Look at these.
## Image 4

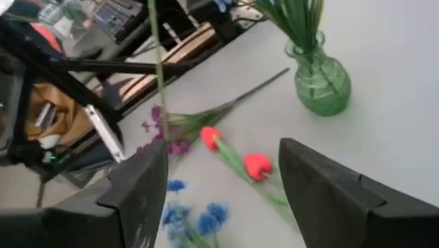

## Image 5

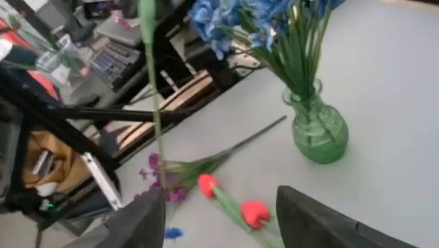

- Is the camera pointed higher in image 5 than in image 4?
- yes
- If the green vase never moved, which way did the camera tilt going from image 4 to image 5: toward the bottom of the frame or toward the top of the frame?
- toward the top of the frame
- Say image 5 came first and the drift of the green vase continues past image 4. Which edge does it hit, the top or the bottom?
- the top
